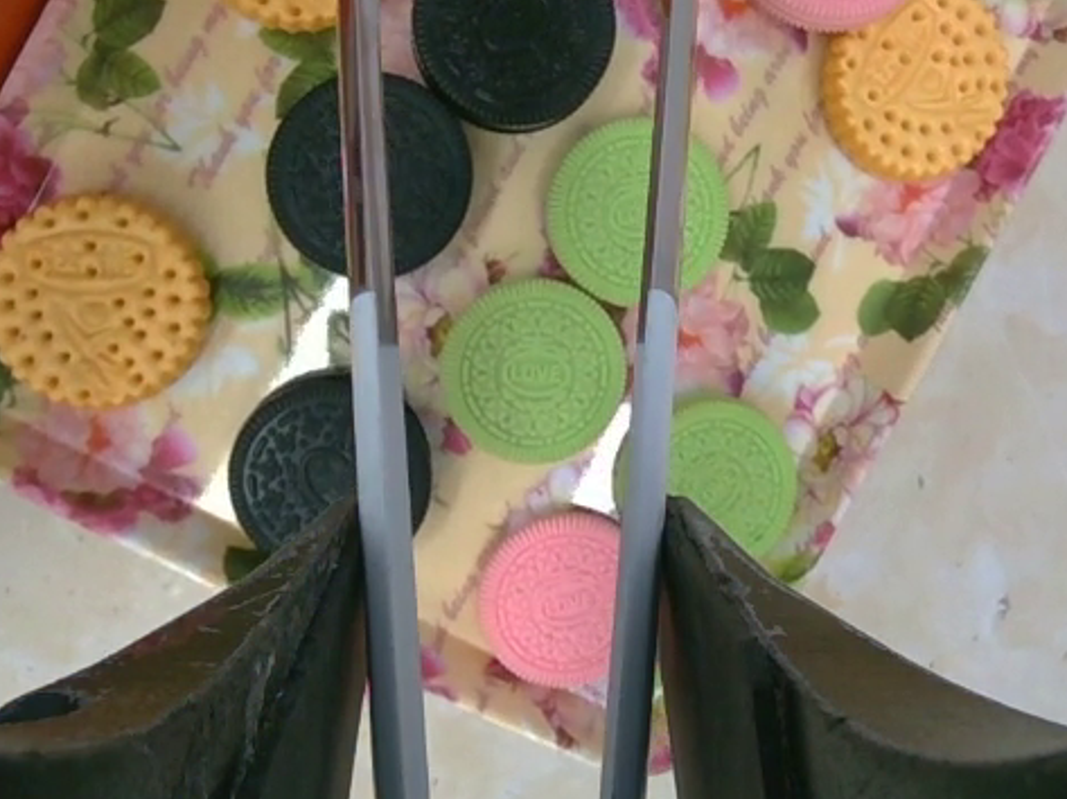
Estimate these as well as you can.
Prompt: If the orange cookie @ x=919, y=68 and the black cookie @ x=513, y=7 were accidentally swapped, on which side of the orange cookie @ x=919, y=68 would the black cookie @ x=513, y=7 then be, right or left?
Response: Right

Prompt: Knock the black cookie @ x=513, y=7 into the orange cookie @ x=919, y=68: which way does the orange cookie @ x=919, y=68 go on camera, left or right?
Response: Right

